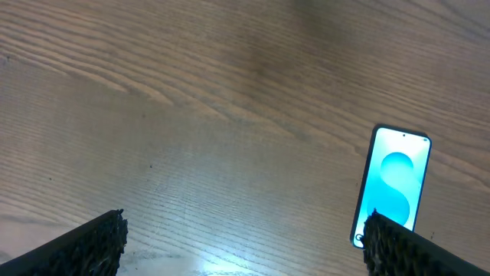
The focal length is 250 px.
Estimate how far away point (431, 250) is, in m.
0.066
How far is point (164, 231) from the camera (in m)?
0.312
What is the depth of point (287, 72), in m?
0.321
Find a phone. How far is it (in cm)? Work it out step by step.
Pixel: (399, 153)
Edges: (362, 184), (420, 196)
Apparent span = sqrt((420 - 362)**2 + (196 - 184)**2) = 59 px
Physical span ~ 7.6 cm
Depth = focal length * physical span / apparent span = 250 * 7.6 / 59 = 32.2 cm
